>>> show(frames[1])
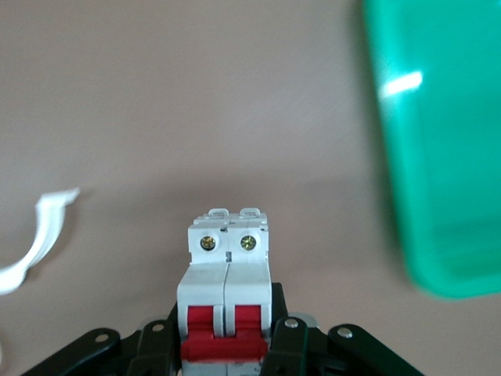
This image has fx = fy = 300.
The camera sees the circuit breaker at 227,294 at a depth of 11.3 cm.
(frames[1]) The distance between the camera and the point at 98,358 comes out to 10.0 cm.
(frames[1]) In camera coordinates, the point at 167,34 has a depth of 24.0 cm.
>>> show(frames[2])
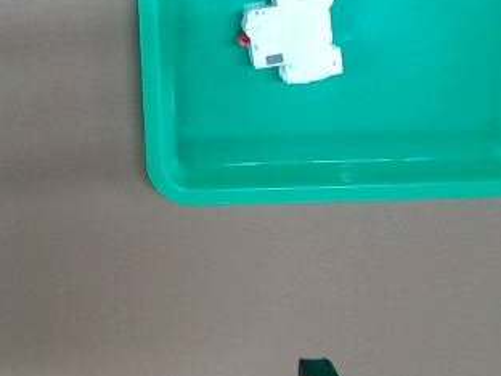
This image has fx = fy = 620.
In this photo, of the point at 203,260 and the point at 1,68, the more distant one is the point at 203,260.
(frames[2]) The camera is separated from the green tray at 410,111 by 53.6 cm.
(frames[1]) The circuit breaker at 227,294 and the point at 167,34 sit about 21.4 cm from each other.
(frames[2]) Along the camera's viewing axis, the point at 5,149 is 51.0 cm out.
